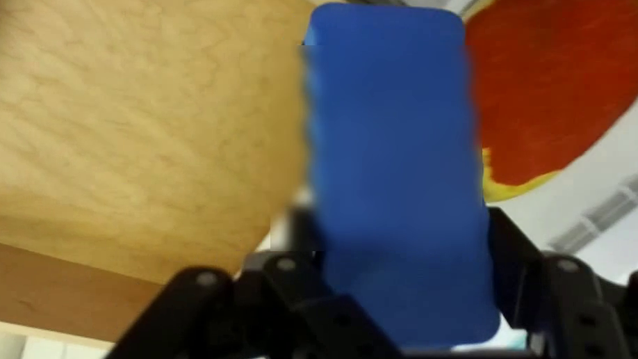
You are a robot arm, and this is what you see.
estimated depth of point (132, 147): 47.5 cm
point (142, 87) depth value: 44.2 cm
point (495, 199) vs point (140, 55) nearer: point (495, 199)
camera-to-point (315, 177) distance: 14.4 cm
distant one of point (251, 106), point (560, 96): point (251, 106)
point (142, 87) to point (495, 199) straight line: 30.4 cm
3D distance between point (251, 106) and point (560, 96): 26.7 cm
